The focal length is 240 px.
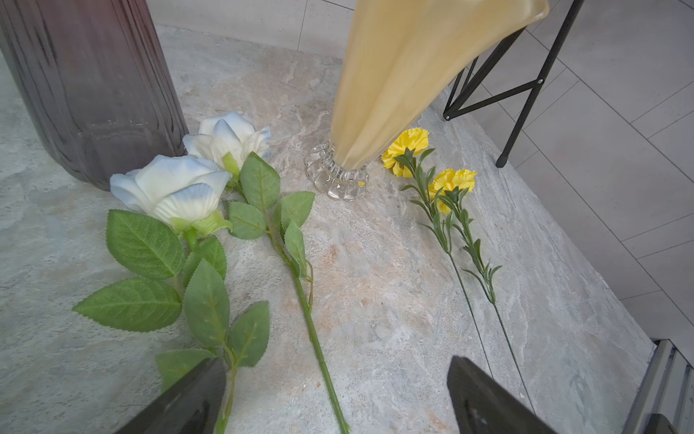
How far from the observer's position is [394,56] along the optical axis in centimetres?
17.5

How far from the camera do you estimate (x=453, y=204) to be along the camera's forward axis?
345mm

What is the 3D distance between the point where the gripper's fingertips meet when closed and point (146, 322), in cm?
13.5

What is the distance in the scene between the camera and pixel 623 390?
33.9cm

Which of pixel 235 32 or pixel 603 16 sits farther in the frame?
pixel 603 16

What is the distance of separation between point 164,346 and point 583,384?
0.480m

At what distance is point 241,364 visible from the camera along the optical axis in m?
0.186

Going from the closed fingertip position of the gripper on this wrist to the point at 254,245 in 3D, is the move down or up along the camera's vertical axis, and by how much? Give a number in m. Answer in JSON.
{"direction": "up", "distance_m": 0.032}

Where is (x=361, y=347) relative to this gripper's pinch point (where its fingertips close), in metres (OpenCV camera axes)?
(0.022, 0.057, 0.133)

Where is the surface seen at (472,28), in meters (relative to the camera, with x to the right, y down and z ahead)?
(0.085, -0.117, 0.154)

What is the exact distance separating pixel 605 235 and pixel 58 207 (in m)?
0.870

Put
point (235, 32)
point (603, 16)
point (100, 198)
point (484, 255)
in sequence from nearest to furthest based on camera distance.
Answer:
point (100, 198) < point (484, 255) < point (235, 32) < point (603, 16)

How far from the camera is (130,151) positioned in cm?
18.6

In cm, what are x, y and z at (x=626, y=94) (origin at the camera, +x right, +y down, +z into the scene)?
(56.8, -24.3, 48.0)

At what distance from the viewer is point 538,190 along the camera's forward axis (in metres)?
0.617

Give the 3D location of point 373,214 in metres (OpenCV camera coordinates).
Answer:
(0.045, -0.013, 0.315)

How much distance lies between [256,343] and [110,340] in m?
0.097

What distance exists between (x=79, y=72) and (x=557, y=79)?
818mm

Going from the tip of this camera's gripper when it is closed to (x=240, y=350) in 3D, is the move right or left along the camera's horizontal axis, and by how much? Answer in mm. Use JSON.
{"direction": "left", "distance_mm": 76}

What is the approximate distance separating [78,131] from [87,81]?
0.039m

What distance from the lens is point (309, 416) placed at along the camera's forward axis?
0.616ft

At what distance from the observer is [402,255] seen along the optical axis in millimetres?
301

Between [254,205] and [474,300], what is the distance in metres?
0.288

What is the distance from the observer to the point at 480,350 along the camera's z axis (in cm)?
27.9

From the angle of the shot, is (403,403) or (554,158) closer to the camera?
(403,403)

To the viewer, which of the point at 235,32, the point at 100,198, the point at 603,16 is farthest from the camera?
the point at 603,16

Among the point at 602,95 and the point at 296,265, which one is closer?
the point at 296,265
